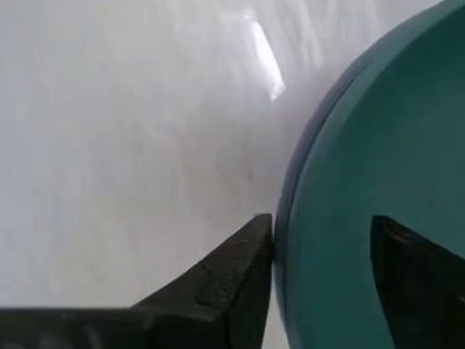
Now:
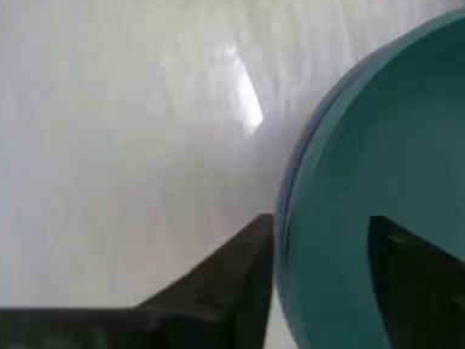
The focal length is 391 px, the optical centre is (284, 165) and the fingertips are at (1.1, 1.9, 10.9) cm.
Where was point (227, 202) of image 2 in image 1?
[247, 176]
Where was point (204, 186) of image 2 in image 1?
[221, 159]
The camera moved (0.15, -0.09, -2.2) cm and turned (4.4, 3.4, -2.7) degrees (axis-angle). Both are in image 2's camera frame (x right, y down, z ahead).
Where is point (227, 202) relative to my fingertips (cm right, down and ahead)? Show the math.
Same point in image 1: (247, 176)
Lens distortion: small
Without the rotation = (247, 176) rotated by (-4.4, -3.4, 2.7) degrees = (222, 204)
Disparity in x = 222 - 227 = -5 px, too small to triangulate
Estimated depth ~ 20.4 cm
Right of the camera = (x - centre x) * depth / focal length = (227 - 284) * 20.4 / 391 = -3.0 cm
Down from the camera = (y - centre y) * depth / focal length = (202 - 165) * 20.4 / 391 = 1.9 cm
Offset = (right, down, depth) - fingertips = (-3.0, 1.9, 20.4) - (1.1, 1.9, 10.9) = (-4.1, 0.0, 9.5) cm
Between the fingers? no
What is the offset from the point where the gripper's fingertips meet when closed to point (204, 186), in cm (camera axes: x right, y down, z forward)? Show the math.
Same point in image 1: (221, 159)
Lens distortion: small
Without the rotation = (221, 159) rotated by (-4.4, -3.4, 2.7) degrees = (196, 186)
Disparity in x = 196 - 204 = -8 px, too small to triangulate
Estimated depth ~ 20.1 cm
Right of the camera = (x - centre x) * depth / focal length = (204 - 284) * 20.1 / 391 = -4.1 cm
Down from the camera = (y - centre y) * depth / focal length = (186 - 165) * 20.1 / 391 = 1.1 cm
Offset = (right, down, depth) - fingertips = (-4.1, 1.1, 20.1) - (1.1, 1.9, 10.9) = (-5.2, -0.8, 9.2) cm
Between the fingers? no
